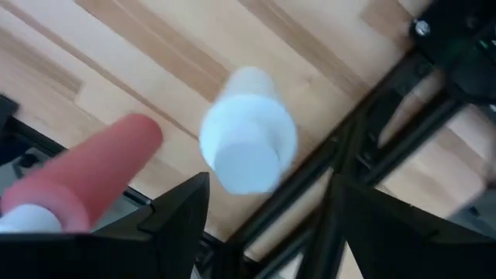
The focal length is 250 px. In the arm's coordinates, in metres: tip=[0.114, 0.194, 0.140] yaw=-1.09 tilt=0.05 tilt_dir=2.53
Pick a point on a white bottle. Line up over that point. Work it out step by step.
White bottle: at (249, 139)
Going straight down, the gripper lands at: (272, 184)
Offset right in the picture ~ -0.010 m
Offset up in the picture ~ 0.020 m
Picture right, in the arm's axes = (cos(yaw), sin(yaw)) = (cos(-1.09), sin(-1.09)) = (0.462, -0.887)
Picture up, in the arm's axes = (-sin(yaw), cos(yaw)) = (0.887, 0.462)
Move = offset right * picture right + offset up * picture up = -0.010 * (0.462, -0.887) + 0.020 * (0.887, 0.462) = (0.013, 0.018) m
Target = tip + move = (0.114, 0.194) + (0.013, 0.018) = (0.127, 0.212) m
Distance to move = sqrt(0.013**2 + 0.018**2) = 0.022 m
Lined up already (within 0.02 m)? 0.022 >= 0.02, so no
